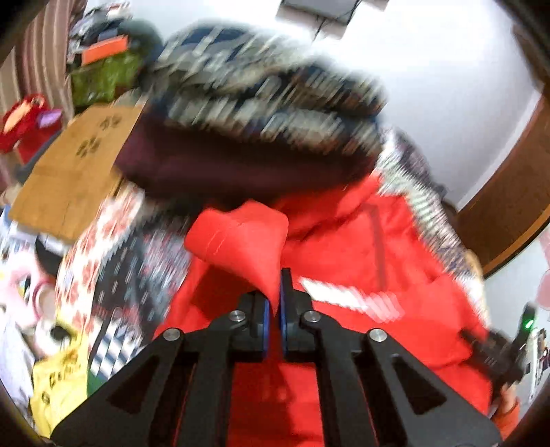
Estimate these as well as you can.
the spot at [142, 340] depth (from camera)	148 mm
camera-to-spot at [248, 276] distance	103 mm
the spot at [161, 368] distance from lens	46 mm
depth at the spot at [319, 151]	161 mm
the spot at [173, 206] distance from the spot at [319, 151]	186 mm
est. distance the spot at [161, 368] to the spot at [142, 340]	154 mm
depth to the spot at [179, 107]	117 mm
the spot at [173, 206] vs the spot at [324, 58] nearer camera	the spot at [324, 58]
